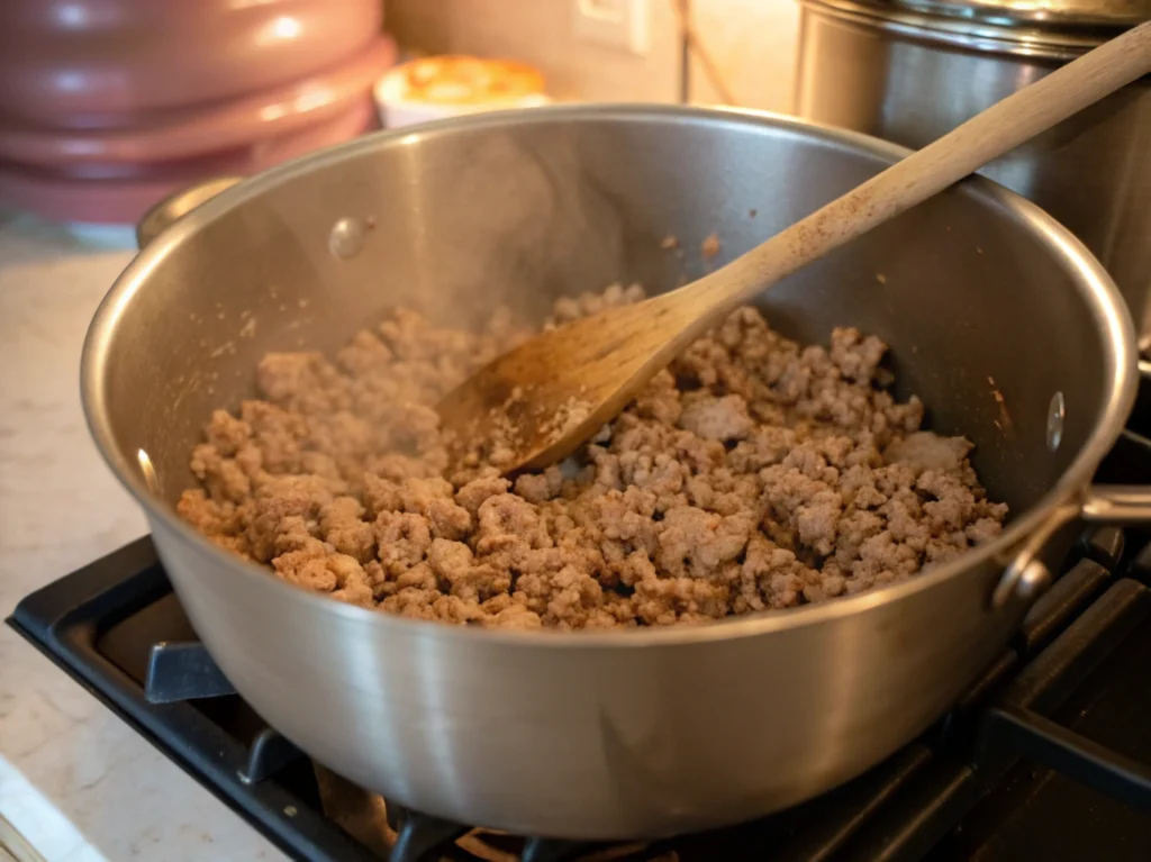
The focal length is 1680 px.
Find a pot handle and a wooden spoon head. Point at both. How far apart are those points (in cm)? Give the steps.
Pot handle: pixel (179, 206), depth ≈ 52.5 cm
Wooden spoon head: pixel (561, 386), depth ≈ 53.9 cm
Gap in the image plane ≈ 13.2 cm
Depth gap = 53.9 − 52.5 = 1.4 cm
Distance = √(gap in the image plane² + depth gap²) = √(13.2² + 1.4²) = 13.3 cm
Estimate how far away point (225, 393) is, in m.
0.534
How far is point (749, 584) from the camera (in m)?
0.469
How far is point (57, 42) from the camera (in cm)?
59.3
